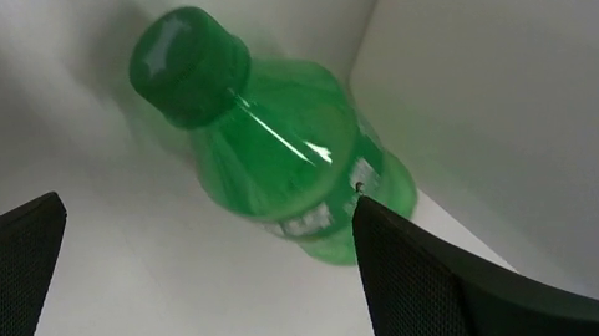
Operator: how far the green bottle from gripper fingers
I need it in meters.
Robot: 0.028
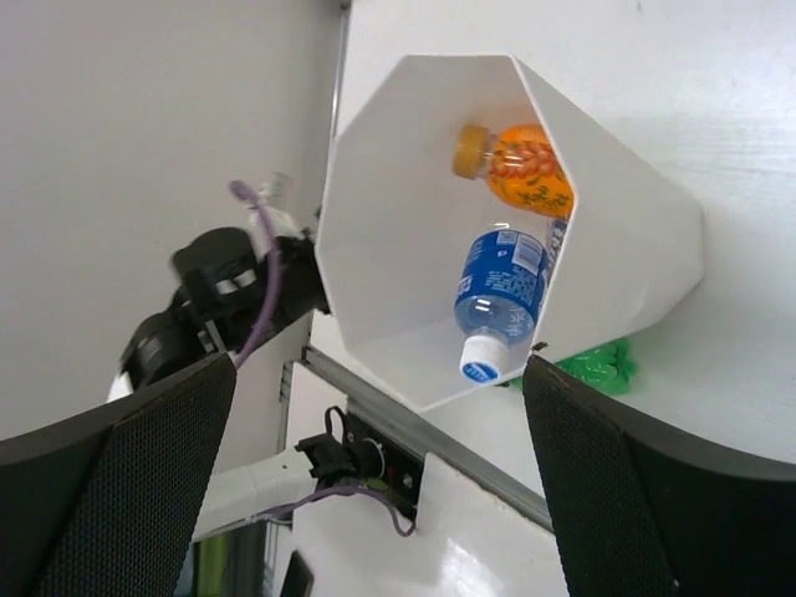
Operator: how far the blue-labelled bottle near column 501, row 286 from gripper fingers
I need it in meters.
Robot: 0.208
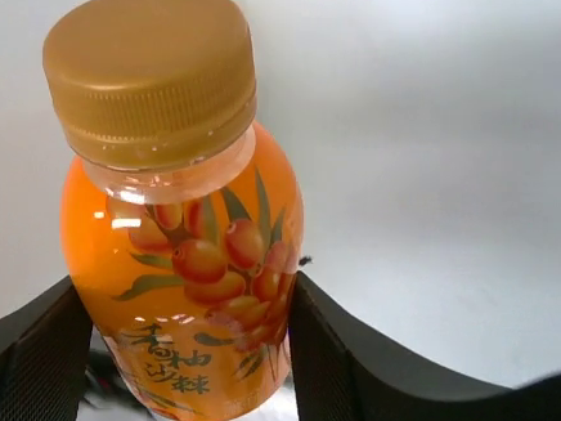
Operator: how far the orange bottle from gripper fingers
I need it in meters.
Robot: 0.055
